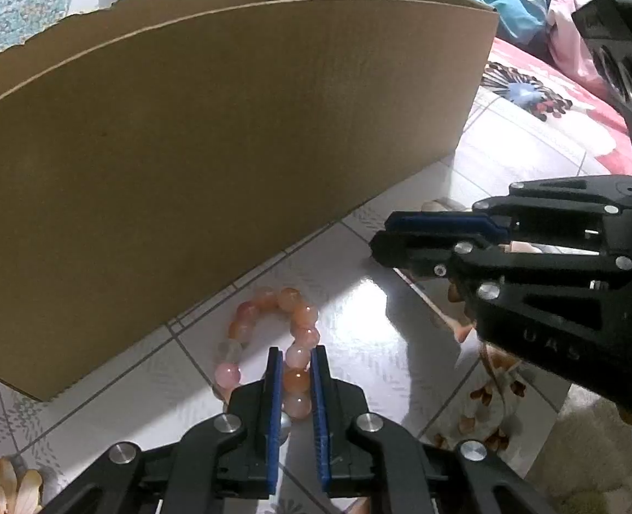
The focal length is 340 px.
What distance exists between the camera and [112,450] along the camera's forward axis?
0.182 feet

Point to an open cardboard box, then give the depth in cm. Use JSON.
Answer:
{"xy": [182, 173], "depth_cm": 8.7}

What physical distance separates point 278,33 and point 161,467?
11.0cm

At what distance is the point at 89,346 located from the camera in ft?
0.337

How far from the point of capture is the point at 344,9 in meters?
0.080

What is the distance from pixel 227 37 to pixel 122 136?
3.5cm

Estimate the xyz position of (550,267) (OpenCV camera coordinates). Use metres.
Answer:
(0.072, 0.002, 0.085)

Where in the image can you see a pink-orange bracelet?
[278,342]

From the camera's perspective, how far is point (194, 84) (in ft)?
0.231

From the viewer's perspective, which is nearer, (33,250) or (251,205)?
(33,250)

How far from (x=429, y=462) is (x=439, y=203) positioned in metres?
0.155

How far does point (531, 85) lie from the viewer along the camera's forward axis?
0.926 feet

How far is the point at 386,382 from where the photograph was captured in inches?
4.87

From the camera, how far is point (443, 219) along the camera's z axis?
13.5cm

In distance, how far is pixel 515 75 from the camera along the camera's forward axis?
0.291 metres

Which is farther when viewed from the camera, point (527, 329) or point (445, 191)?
point (445, 191)

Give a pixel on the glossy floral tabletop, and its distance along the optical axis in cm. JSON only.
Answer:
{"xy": [379, 348], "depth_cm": 13.2}

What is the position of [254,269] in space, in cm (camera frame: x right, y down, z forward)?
(-2.8, 0.5, 15.1)

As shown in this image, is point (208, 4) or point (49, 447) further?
point (208, 4)

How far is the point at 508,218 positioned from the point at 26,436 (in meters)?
0.234
